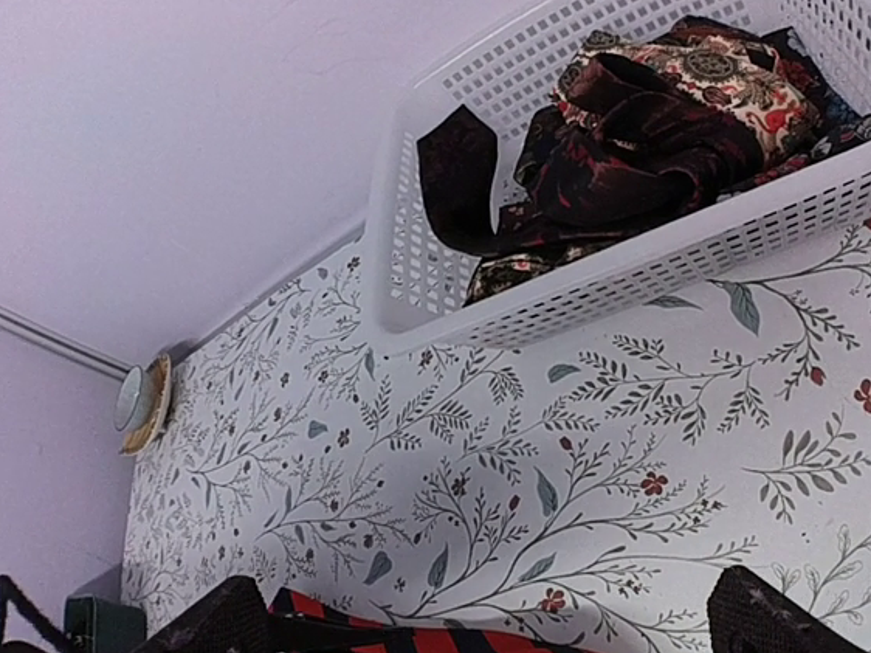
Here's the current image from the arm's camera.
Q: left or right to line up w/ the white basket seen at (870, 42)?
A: right
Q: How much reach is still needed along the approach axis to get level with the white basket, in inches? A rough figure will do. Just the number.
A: 7
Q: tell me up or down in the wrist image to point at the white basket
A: up
